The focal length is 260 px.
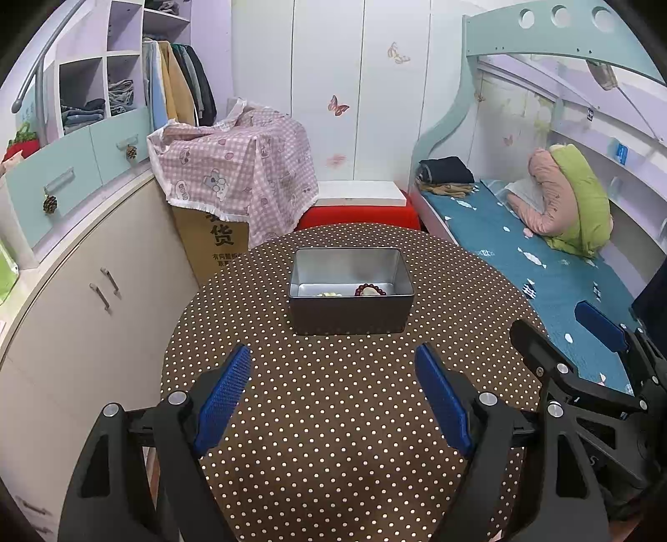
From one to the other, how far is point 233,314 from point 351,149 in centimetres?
148.1

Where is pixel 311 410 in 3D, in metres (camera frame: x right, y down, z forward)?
(-0.025, 0.140, 0.252)

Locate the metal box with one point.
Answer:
(349, 291)

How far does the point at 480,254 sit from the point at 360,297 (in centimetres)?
91.0

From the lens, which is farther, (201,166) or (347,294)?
(201,166)

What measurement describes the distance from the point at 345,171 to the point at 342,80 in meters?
0.62

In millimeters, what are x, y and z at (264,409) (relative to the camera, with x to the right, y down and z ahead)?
(-77, 142, 250)

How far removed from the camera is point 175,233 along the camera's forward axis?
99.4 cm

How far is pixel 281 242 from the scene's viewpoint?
1.612 ft

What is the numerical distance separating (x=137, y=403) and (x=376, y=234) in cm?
96.0

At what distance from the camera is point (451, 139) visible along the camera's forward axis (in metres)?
1.42

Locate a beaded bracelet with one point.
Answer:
[370,290]

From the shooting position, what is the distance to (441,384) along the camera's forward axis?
0.08 metres

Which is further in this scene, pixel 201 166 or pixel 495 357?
pixel 201 166

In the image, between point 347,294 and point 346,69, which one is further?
point 346,69

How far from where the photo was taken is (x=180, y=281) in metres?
1.05

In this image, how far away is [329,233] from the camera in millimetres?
515

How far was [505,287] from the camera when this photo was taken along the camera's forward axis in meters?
0.39

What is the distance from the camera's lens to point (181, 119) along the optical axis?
881 mm
